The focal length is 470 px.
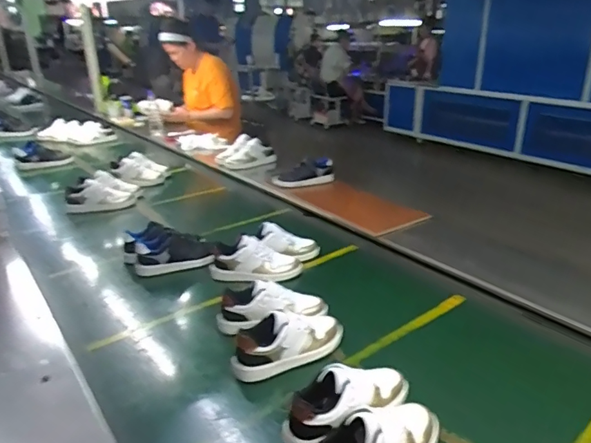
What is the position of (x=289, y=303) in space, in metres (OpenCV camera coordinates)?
(-0.012, 0.163, 0.932)

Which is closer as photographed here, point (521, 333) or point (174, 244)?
point (521, 333)

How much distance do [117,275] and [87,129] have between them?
1534mm

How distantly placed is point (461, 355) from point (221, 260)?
56.4cm

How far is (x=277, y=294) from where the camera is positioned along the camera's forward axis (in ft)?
3.027

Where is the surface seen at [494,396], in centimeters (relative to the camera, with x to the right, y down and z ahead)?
(35.1, 31.0, 79.9)

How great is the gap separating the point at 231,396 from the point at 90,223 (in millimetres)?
990

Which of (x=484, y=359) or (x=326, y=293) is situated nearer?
(x=484, y=359)

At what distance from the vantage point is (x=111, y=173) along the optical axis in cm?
171.6

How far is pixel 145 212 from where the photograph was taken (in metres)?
1.610

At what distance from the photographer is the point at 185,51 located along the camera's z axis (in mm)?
2633

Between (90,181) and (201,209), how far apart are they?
1.247ft

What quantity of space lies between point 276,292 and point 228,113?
2.118 m

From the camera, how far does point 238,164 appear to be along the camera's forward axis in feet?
6.426

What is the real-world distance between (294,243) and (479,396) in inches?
22.11

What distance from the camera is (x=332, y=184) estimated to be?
5.357 feet

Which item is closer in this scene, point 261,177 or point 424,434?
point 424,434

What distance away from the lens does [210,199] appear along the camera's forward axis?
1.782 m

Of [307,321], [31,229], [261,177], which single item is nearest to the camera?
[307,321]

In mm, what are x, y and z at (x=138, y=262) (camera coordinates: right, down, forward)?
(-378, 99, 1163)

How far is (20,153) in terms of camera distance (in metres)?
2.009

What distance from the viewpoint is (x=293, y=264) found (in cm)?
113.6

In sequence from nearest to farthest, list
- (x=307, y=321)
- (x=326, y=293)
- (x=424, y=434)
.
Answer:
(x=424, y=434), (x=307, y=321), (x=326, y=293)
